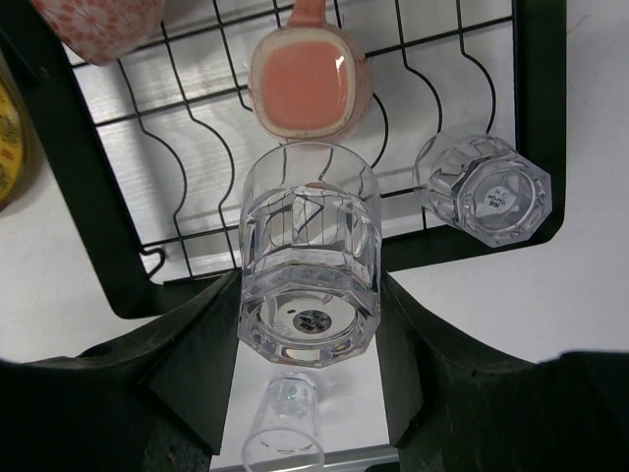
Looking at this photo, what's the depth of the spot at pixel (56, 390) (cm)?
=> about 4.7cm
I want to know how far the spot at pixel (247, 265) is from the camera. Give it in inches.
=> about 5.1in
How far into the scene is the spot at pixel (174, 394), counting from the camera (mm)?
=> about 82mm
